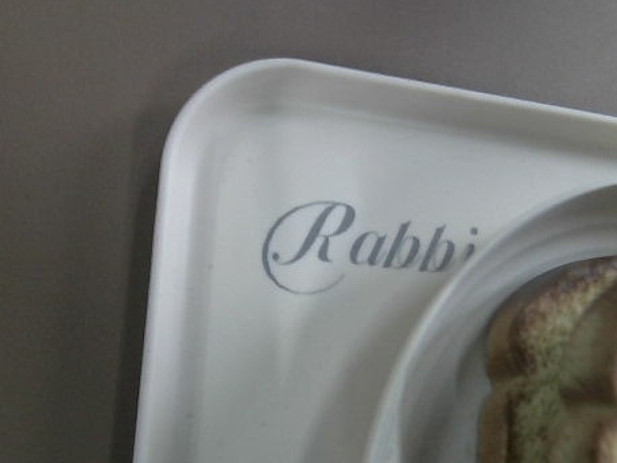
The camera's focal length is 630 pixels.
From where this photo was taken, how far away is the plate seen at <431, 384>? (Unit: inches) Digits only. 7.0
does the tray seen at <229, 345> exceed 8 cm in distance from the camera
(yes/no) Yes
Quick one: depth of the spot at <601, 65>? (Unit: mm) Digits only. 219
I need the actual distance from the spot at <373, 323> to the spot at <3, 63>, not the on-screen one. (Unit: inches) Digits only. 4.8
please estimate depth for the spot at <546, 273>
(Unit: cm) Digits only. 18.3
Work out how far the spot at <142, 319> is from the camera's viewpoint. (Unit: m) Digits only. 0.168
